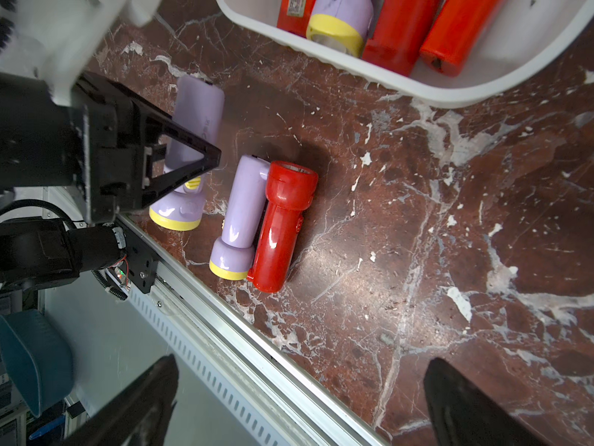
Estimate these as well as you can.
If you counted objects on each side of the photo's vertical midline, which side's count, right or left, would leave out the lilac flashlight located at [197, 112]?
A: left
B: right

B: right

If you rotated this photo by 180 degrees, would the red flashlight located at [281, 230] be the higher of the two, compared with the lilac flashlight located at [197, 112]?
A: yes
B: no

A: yes

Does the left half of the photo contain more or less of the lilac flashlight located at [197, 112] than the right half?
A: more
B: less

A: more

